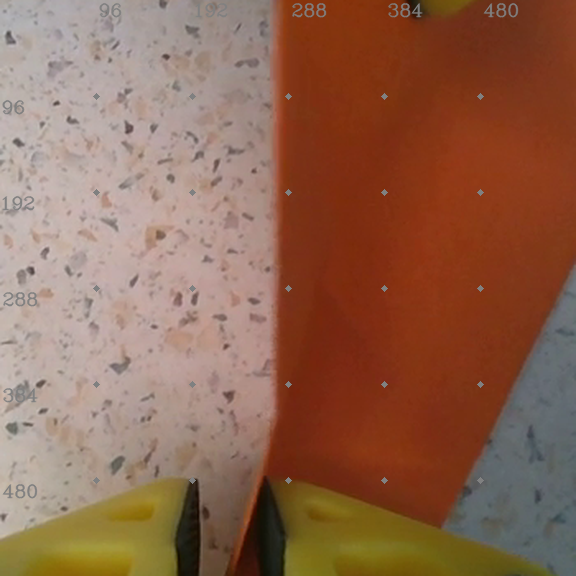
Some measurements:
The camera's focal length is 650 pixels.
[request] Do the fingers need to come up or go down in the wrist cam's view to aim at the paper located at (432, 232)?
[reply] up
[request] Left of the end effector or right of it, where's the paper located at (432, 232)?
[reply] right
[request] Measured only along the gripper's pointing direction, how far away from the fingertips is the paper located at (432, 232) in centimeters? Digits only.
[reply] 5
